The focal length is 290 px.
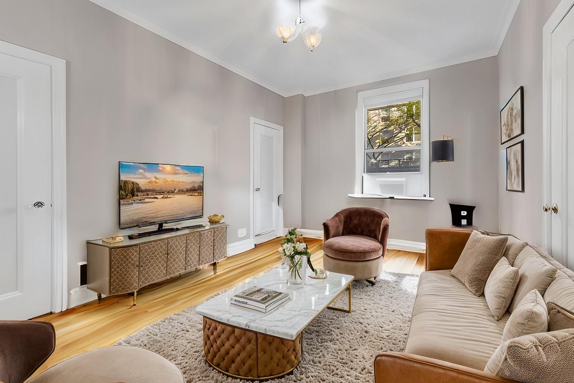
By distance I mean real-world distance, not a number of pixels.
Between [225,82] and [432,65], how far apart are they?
3112mm

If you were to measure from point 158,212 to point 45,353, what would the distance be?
2.23 m

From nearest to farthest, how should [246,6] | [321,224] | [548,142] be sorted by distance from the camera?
[548,142] → [246,6] → [321,224]

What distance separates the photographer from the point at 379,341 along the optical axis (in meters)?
2.02

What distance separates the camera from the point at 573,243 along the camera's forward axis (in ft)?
5.21

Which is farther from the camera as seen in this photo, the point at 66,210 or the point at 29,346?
the point at 66,210

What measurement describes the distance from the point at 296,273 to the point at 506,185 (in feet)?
8.73

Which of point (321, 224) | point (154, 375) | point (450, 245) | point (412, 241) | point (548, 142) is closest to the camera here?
point (154, 375)

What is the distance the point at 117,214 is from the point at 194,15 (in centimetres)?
225

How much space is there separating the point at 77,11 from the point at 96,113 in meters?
0.90

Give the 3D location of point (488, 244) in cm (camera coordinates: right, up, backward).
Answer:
(141, -37, -193)

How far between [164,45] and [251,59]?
1205 millimetres

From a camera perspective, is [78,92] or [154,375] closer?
[154,375]

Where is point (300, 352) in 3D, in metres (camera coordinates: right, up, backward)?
(0.09, -1.01, -1.84)

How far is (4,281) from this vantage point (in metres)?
2.44

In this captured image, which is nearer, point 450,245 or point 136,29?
point 450,245

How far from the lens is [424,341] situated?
1314 millimetres

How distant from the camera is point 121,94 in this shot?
311 centimetres

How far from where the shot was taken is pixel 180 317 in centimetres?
250

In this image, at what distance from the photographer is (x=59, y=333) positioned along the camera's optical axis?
2.33 m

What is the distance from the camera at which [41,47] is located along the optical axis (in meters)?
2.57

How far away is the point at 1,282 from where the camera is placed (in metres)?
2.43

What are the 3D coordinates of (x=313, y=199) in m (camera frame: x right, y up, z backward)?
(0.52, -0.15, -5.54)
